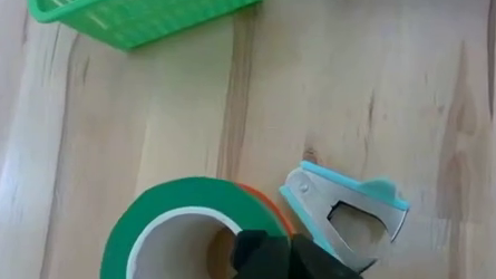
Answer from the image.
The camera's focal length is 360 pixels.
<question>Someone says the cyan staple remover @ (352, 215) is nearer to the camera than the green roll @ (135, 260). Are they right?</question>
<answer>no</answer>
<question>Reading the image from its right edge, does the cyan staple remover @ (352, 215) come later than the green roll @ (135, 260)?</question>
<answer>no</answer>
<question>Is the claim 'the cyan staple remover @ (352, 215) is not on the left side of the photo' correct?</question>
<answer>yes</answer>
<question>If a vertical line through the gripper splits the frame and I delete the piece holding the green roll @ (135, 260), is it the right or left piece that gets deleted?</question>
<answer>left</answer>
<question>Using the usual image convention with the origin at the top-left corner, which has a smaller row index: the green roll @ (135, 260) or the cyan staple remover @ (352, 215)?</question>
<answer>the cyan staple remover</answer>
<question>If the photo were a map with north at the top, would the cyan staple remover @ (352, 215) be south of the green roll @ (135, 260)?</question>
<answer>no</answer>
